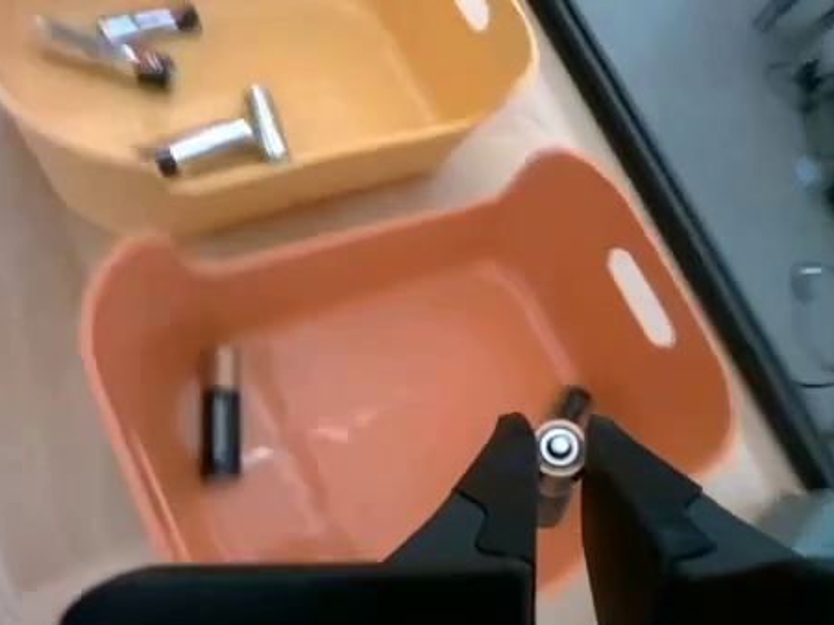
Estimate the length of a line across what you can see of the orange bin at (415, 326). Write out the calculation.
Real size ≈ 20.8 cm
Edge pixels: (107, 430), (694, 308)
Size in the image = √((694 - 107)² + (430 - 308)²) = 600 px
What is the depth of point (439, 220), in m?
0.243
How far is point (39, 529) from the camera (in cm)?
19.0
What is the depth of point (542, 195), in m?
0.262
